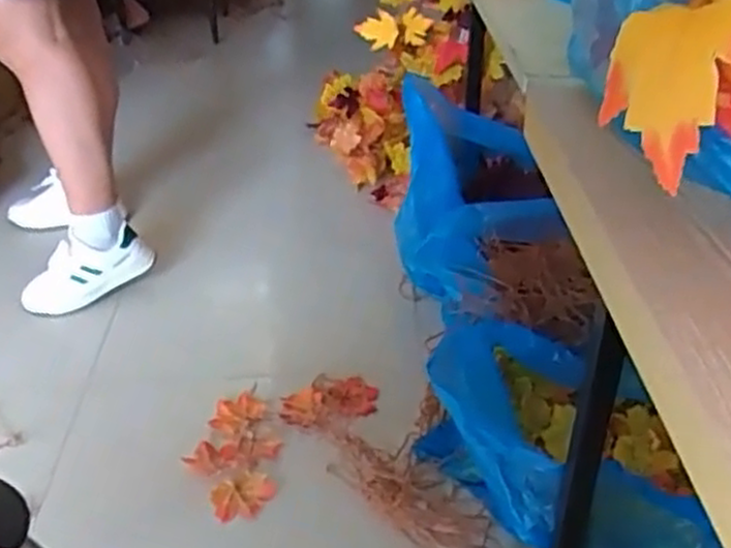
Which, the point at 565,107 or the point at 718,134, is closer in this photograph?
the point at 718,134

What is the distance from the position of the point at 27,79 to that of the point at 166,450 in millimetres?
748

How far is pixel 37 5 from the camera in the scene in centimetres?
145.3

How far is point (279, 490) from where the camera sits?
1242 mm

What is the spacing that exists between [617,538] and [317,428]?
50.7cm

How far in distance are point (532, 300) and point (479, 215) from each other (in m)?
0.214

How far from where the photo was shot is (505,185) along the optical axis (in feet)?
5.860

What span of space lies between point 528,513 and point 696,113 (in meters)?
0.794

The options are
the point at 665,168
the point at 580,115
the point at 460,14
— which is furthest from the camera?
the point at 460,14

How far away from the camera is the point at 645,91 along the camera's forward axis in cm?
37.1

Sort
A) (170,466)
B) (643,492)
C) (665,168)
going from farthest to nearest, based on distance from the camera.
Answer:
1. (170,466)
2. (643,492)
3. (665,168)

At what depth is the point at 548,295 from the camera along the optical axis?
1377 millimetres

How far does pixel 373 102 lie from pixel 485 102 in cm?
38.8

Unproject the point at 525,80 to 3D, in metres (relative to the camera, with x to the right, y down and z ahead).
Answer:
(0.130, -0.156, 0.617)

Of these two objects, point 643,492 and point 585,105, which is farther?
point 643,492

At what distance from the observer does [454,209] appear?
5.096 feet

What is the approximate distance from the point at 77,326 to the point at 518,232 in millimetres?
915

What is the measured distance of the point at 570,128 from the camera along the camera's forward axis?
1.893ft

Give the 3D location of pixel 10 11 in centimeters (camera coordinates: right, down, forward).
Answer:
(-63.7, -47.5, 144.1)

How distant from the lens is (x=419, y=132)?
61.26 inches

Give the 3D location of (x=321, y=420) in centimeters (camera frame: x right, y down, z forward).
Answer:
(-7.2, 24.7, 133.3)

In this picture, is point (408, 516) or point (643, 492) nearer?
point (643, 492)

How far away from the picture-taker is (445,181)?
1.565 m
